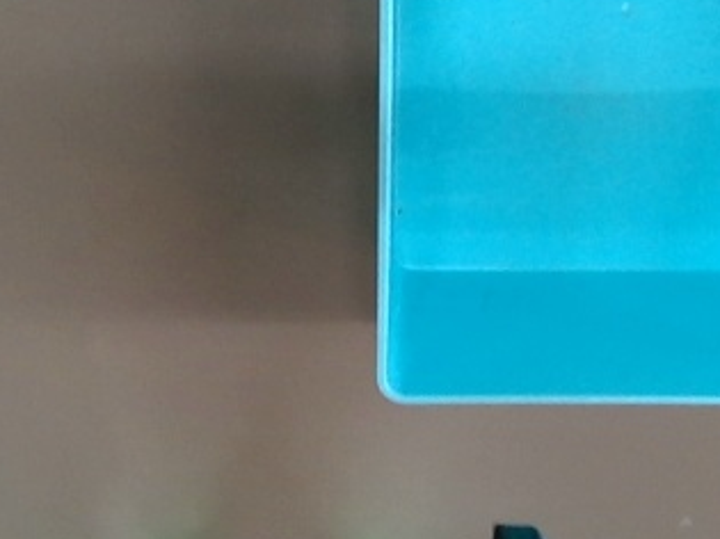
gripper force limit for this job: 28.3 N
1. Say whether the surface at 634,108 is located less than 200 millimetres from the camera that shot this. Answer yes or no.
no
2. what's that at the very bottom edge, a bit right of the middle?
a small dark object, mostly cut off
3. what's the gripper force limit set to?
28.3 N
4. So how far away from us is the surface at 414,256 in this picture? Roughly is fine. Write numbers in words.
five hundred three millimetres
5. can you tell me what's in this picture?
a bright blue open plastic container sits at the upper right on a plain brownish surface, with a bit of something dark poking in at the bottom edge.
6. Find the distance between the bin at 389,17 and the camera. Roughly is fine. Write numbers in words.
three hundred twenty-eight millimetres
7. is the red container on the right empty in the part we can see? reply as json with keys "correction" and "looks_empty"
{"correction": "the container is blue, not red", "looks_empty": true}
